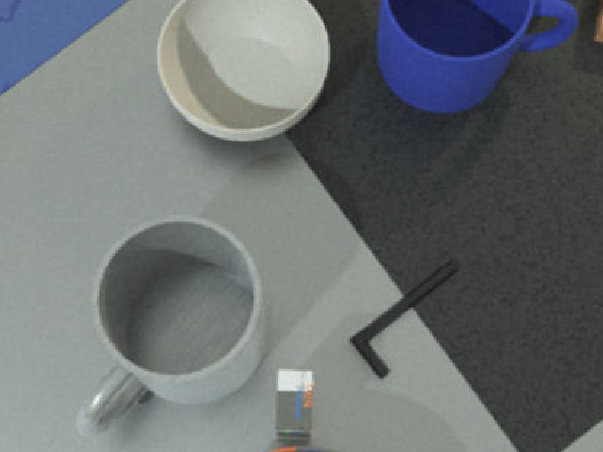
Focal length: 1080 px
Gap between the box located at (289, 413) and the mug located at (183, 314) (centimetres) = 1.7 cm
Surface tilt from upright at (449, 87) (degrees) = 2 degrees
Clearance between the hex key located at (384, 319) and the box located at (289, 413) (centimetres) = 3.1 cm
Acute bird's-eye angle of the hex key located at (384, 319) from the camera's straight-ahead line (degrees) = 53 degrees
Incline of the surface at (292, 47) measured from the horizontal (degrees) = 43 degrees
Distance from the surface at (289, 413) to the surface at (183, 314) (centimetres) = 10.3 cm
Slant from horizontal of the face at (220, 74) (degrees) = 0 degrees
